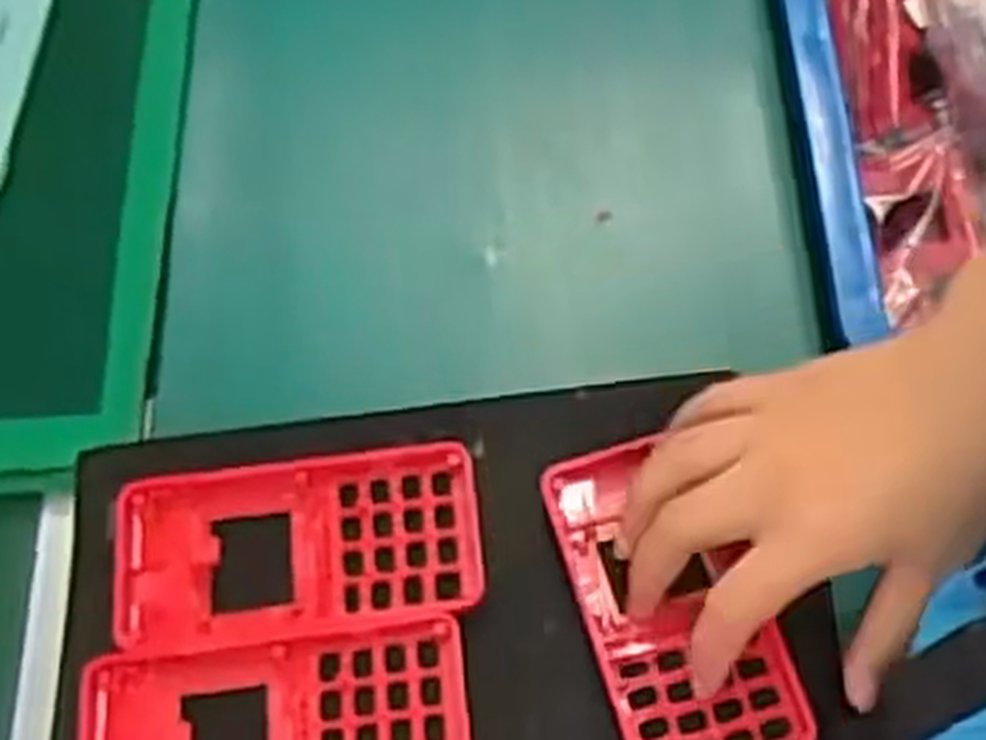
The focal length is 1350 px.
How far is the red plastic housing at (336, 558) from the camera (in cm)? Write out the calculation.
Endpoints: (112, 575), (480, 528)
True size: about 13.1 cm
Apparent size = sqrt((480 - 112)^2 + (575 - 528)^2) = 371 px
Distance = focal length * true size / apparent size = 1350 * 13.1 / 371 = 47.7 cm
